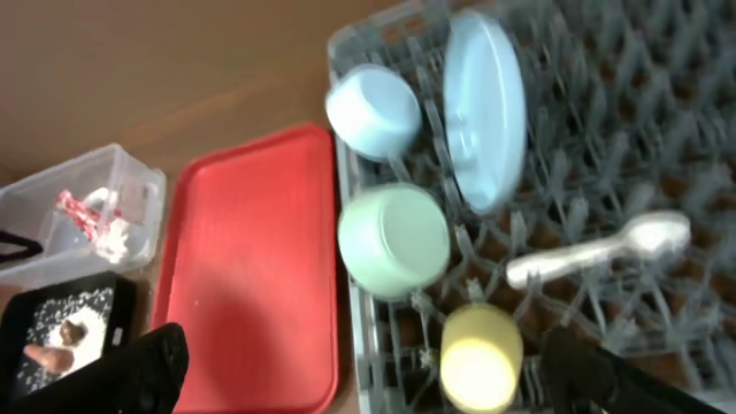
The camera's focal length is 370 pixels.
Estimate the real-world distance between the surface at (277, 288) and the surface at (307, 136). Measure in centimeters. Just the number. Answer: 23.9
Which one is more distant from the lens: the surface at (307, 136) or the surface at (455, 281)? Answer: surface at (307, 136)
depth of the surface at (190, 257)
Measure in centimeters. Just the number. Answer: 58.3
Depth reading at the surface at (322, 253), in centimeters? Just the number. Answer: 49.9
